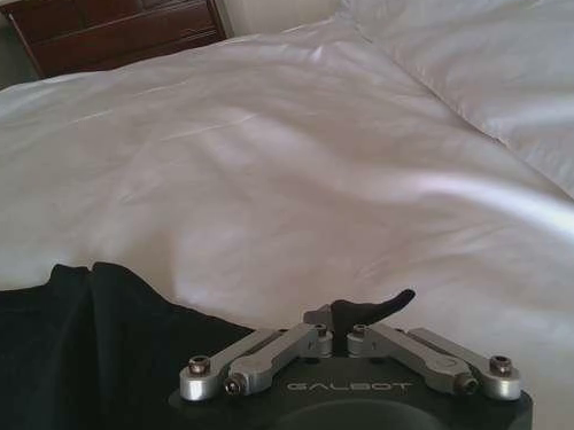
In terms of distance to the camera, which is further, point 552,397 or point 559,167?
point 559,167

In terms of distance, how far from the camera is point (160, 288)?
364mm

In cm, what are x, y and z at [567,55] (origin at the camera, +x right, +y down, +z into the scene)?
(21.4, -12.2, 33.0)

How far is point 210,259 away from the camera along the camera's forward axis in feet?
1.234

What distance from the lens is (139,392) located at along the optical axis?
10.37 inches

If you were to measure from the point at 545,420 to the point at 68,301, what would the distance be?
33.7 centimetres

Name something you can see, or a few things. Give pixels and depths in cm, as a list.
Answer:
- sleeve (77, 361): 28.9 cm

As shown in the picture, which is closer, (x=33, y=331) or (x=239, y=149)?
(x=33, y=331)

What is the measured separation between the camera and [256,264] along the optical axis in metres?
0.356

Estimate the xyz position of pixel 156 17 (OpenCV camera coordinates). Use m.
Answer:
(-0.743, -1.133, 2.616)

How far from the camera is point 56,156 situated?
69.8 cm

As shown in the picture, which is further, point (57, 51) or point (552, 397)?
point (57, 51)

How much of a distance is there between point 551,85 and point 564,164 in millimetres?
70

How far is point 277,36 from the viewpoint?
120.4cm

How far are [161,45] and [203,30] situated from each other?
269mm

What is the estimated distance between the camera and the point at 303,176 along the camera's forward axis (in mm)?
449

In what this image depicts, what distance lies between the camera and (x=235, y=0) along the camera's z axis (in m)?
3.009
